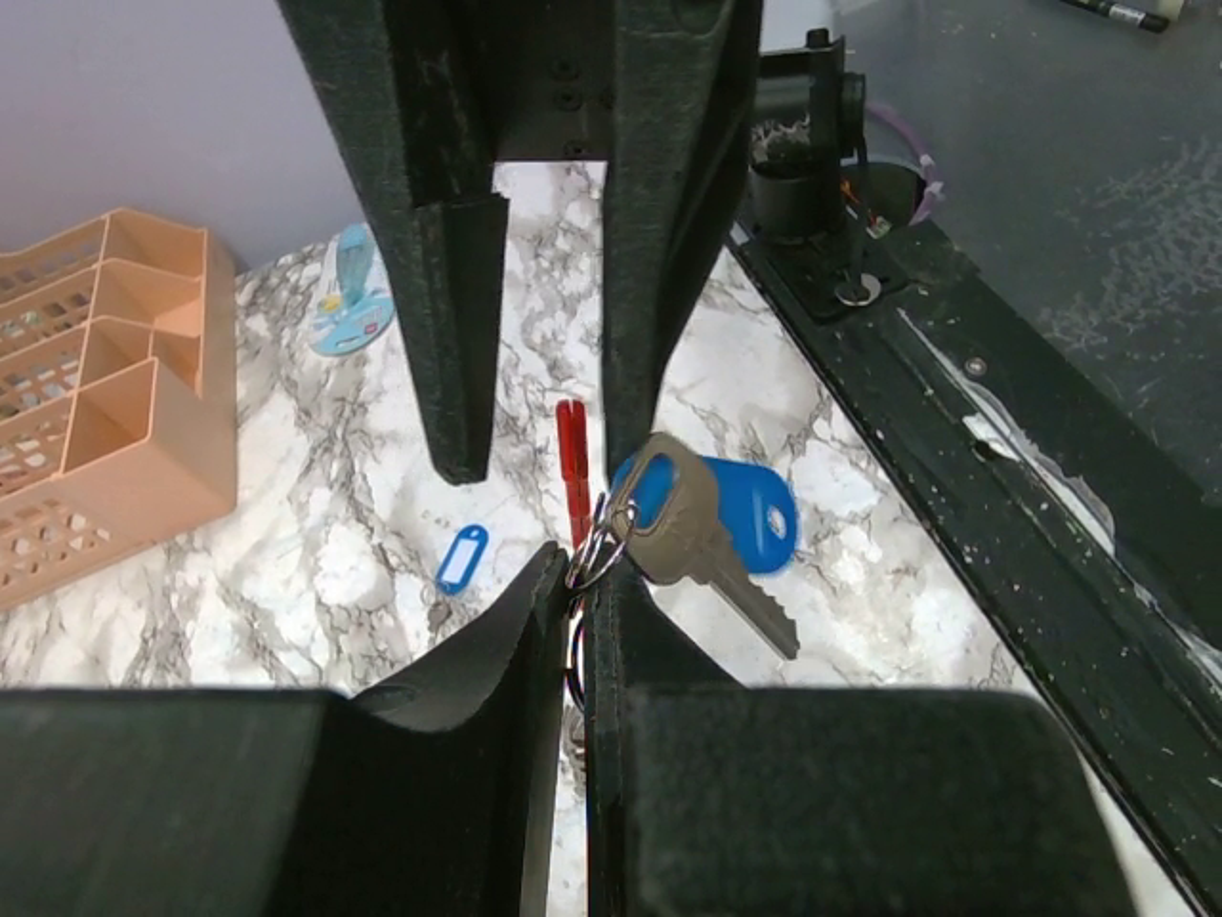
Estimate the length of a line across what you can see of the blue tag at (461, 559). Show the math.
True size ≈ 4.7 cm
Endpoints: (445, 593), (479, 526)
Size in the image = √((479 - 445)² + (593 - 526)²) = 75 px
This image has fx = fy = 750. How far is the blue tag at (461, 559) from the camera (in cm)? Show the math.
Distance = focal length × true size / size in the image = 750 × 4.7 / 75 = 47.0 cm
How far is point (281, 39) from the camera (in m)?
0.621
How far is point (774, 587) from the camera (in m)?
0.409
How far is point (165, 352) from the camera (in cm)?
59.0
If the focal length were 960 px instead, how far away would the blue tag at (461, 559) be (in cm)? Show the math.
Distance = focal length × true size / size in the image = 960 × 4.7 / 75 = 60.2 cm
